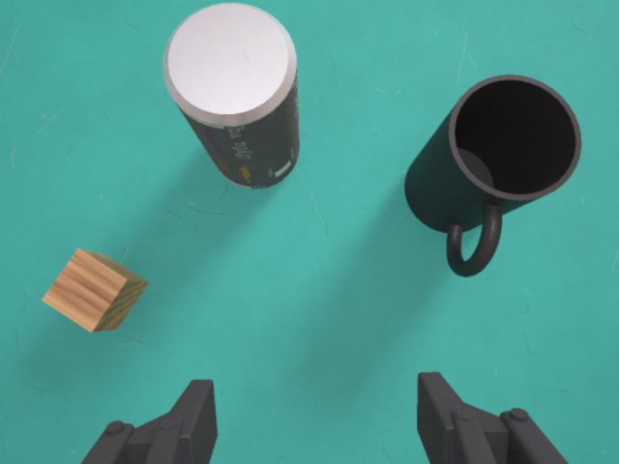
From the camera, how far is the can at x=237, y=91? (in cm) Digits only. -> 20.4
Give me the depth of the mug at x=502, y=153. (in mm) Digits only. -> 295
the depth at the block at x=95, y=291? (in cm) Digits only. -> 27.0
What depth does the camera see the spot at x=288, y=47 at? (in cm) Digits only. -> 20.9
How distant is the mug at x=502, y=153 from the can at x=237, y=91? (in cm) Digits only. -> 19.1
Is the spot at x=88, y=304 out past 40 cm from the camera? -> no
